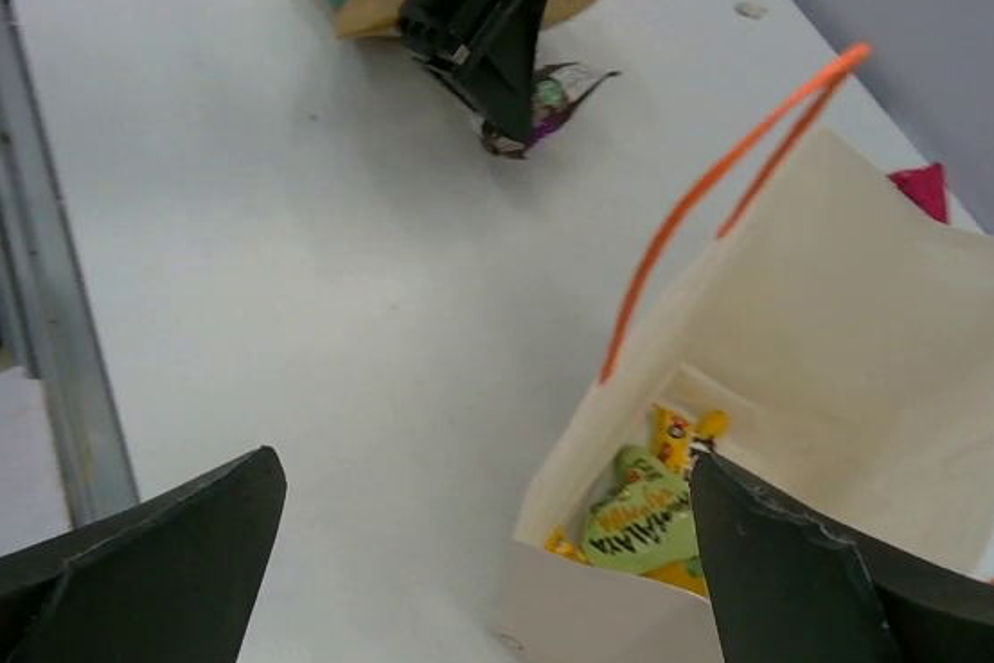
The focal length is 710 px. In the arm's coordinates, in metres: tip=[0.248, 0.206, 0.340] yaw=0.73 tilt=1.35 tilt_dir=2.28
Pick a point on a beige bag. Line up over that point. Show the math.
Beige bag: at (869, 340)
Spot straight below the gripper: (460, 646)
Error right in the image ≈ 0.187 m
Error up in the image ≈ 0.120 m
Image right, in the arm's axes = (cos(yaw), sin(yaw)) = (cos(0.73), sin(0.73)) = (0.745, 0.667)
Image up, in the arm's axes = (-sin(yaw), cos(yaw)) = (-0.667, 0.745)
Move = error right × image right + error up × image up = 0.187 × (0.745, 0.667) + 0.120 × (-0.667, 0.745) = (0.059, 0.214) m
Target = tip + move = (0.248, 0.206) + (0.059, 0.214) = (0.307, 0.420) m
Distance to move = √(0.059² + 0.214²) = 0.222 m
Lined up before moving (within 0.02 m)? 0.222 ≥ 0.02, so no
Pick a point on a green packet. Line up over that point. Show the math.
Green packet: at (642, 529)
Spot straight below the gripper: (460, 646)
Error right in the image ≈ 0.110 m
Error up in the image ≈ 0.067 m
Image right, in the arm's axes = (cos(yaw), sin(yaw)) = (cos(0.73), sin(0.73)) = (0.745, 0.667)
Image up, in the arm's axes = (-sin(yaw), cos(yaw)) = (-0.667, 0.745)
Move = error right × image right + error up × image up = 0.110 × (0.745, 0.667) + 0.067 × (-0.667, 0.745) = (0.037, 0.123) m
Target = tip + move = (0.248, 0.206) + (0.037, 0.123) = (0.285, 0.329) m
Distance to move = √(0.037² + 0.123²) = 0.128 m
Lined up before moving (within 0.02 m)? 0.128 ≥ 0.02, so no
